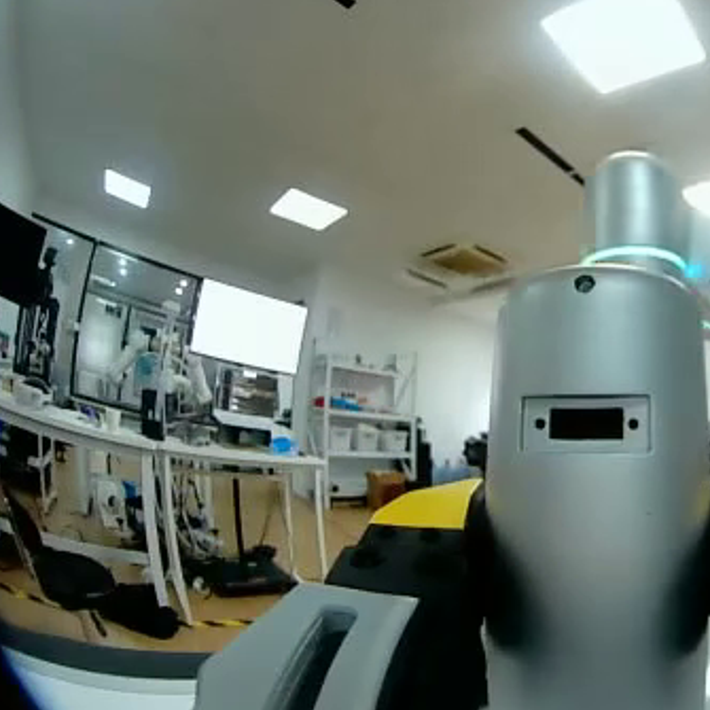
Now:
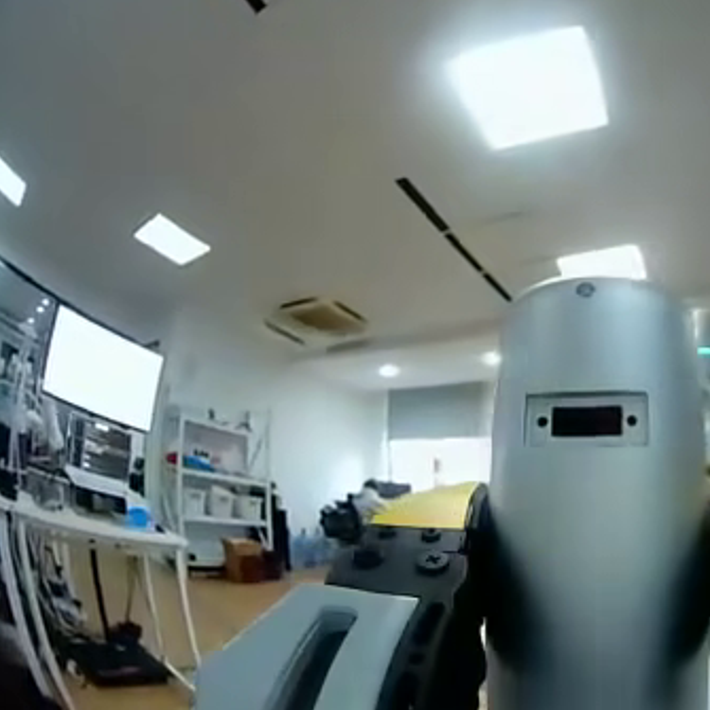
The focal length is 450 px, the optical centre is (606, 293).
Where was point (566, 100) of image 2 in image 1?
[662, 41]
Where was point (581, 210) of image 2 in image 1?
[699, 143]
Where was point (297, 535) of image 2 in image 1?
[441, 465]
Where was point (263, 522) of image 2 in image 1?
[408, 454]
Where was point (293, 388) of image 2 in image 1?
[439, 330]
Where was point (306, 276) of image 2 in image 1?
[442, 226]
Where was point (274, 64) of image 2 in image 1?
[378, 48]
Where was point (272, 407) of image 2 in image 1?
[419, 349]
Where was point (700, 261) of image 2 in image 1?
out of view
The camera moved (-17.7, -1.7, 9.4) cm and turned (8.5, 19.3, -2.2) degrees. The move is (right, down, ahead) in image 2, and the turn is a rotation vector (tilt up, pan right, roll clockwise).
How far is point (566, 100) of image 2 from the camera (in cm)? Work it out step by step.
In image 1: (662, 41)
Lens distortion: too large to triangulate
Depth by eye ≈ 185.6 cm
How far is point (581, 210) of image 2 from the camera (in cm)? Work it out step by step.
In image 1: (699, 143)
Lens distortion: too large to triangulate
Depth by eye ≈ 279.8 cm
